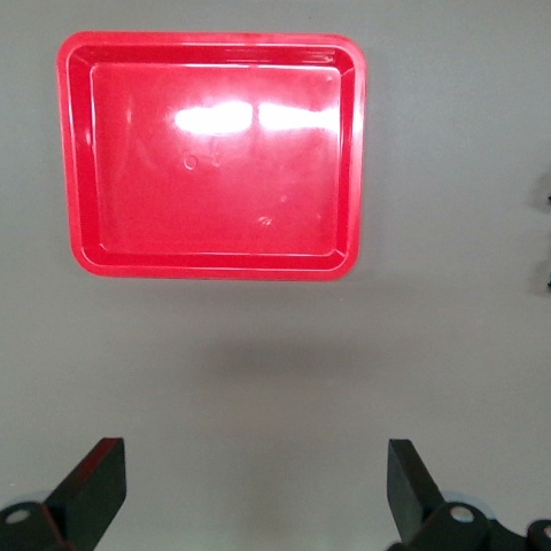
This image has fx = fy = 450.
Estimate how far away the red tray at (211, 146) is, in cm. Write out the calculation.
Actual size ≈ 32.6 cm
Edge pixels: (64, 153), (360, 158)
Size in pixels = √((360 − 64)² + (158 − 153)²) = 296 px
Distance = focal length × actual size ÷ size in pixels = 450 × 32.6 ÷ 296 = 49.6 cm
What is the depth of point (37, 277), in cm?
54.7
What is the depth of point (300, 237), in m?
0.532
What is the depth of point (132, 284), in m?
0.547
